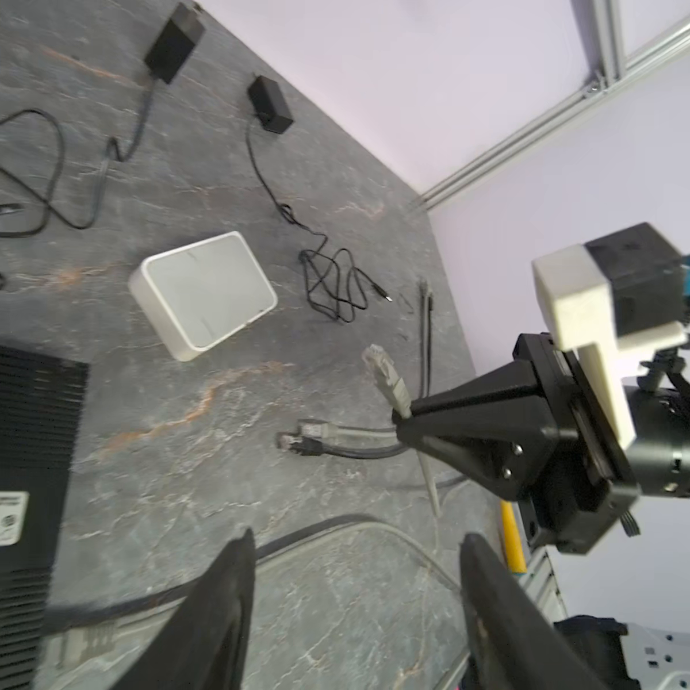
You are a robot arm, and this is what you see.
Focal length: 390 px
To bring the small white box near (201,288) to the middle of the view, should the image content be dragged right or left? right
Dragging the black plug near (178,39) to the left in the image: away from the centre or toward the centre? away from the centre
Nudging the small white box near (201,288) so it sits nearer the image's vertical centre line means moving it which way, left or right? right
